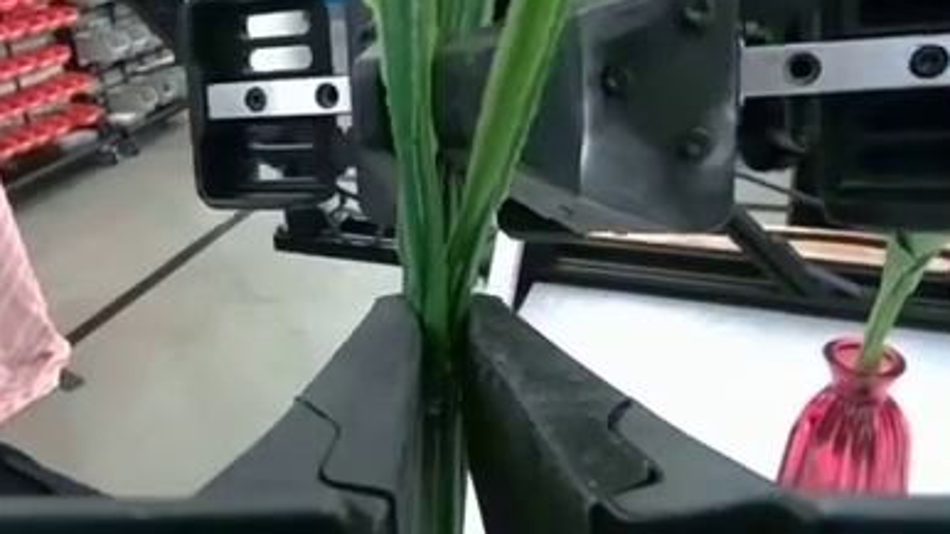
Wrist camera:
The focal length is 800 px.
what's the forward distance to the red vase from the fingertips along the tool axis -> 23.2 centimetres
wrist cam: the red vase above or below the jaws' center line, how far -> 20.1 centimetres down
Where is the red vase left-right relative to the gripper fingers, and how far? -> 23.0 centimetres to the right
